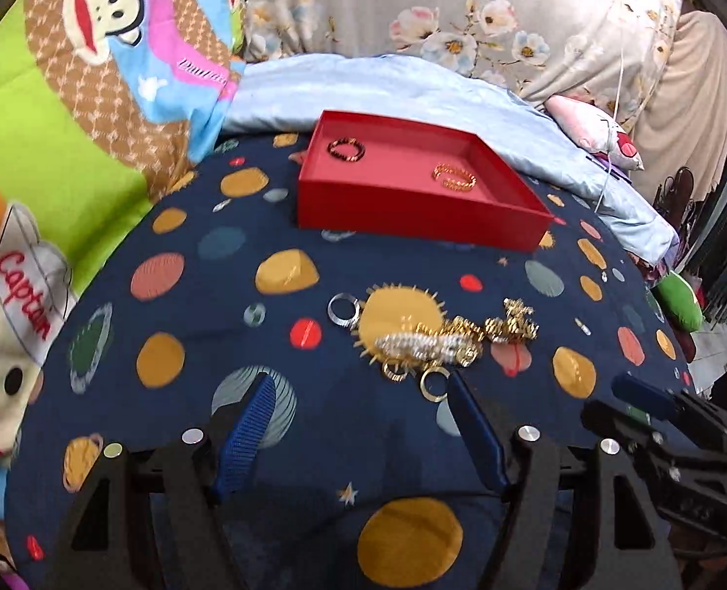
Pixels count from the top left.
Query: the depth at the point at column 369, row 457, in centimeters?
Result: About 14.0 cm.
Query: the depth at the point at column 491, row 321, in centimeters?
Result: About 21.1 cm.
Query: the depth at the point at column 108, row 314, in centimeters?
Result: About 16.5 cm.
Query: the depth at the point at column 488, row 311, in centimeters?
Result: About 22.1 cm.
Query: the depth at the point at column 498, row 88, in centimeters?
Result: About 93.4 cm.
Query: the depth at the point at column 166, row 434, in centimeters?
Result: About 12.5 cm.
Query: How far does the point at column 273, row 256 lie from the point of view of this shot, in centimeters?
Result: About 22.6 cm.
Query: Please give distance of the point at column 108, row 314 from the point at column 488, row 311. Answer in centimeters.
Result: About 29.2 cm.
